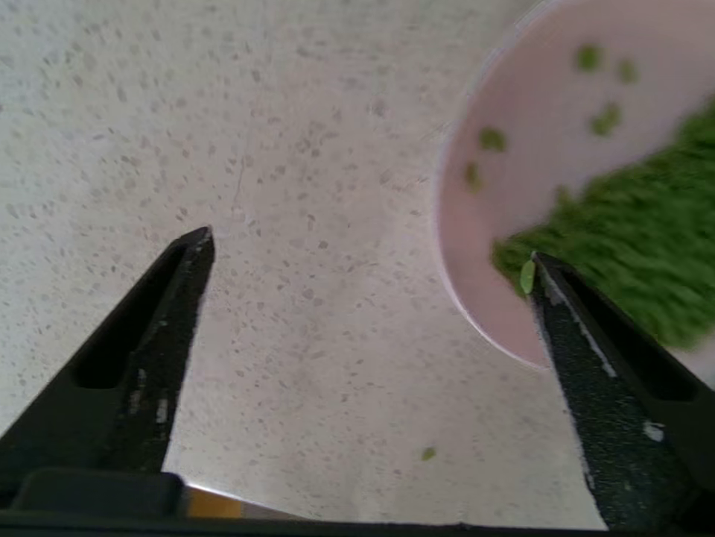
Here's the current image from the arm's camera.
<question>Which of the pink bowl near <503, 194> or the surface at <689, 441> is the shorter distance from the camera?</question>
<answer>surface at <689, 441></answer>
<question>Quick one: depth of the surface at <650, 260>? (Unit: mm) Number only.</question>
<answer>177</answer>
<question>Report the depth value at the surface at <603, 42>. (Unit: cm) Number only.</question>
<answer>16.8</answer>
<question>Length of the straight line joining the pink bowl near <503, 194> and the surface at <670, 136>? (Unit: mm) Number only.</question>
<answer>60</answer>
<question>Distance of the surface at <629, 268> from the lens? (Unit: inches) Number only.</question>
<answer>7.1</answer>
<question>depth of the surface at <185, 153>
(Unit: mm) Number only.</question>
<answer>180</answer>
